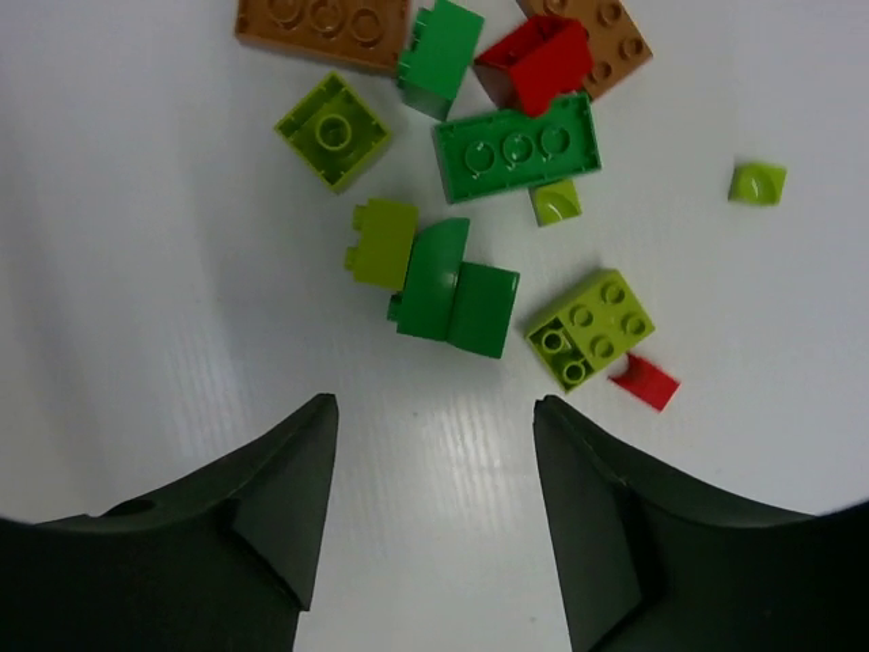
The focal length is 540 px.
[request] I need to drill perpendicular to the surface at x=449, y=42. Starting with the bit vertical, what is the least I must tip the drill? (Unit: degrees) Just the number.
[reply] 0
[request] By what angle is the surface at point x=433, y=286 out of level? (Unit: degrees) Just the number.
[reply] 4
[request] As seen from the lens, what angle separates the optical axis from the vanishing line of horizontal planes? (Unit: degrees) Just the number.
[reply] 82
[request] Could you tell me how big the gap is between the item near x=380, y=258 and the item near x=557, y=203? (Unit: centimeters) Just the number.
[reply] 5.2
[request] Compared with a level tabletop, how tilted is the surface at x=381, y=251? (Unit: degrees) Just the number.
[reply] 2
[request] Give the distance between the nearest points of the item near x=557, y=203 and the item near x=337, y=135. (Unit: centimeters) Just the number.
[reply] 6.1
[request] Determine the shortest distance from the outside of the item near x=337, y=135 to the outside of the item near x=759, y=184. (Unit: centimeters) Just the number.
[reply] 15.1
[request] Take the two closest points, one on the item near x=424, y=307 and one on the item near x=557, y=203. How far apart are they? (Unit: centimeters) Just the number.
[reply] 3.5
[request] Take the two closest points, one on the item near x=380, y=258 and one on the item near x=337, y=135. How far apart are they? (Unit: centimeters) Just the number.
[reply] 0.9
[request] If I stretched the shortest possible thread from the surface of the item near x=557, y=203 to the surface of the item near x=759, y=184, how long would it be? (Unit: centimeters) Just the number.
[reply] 7.2
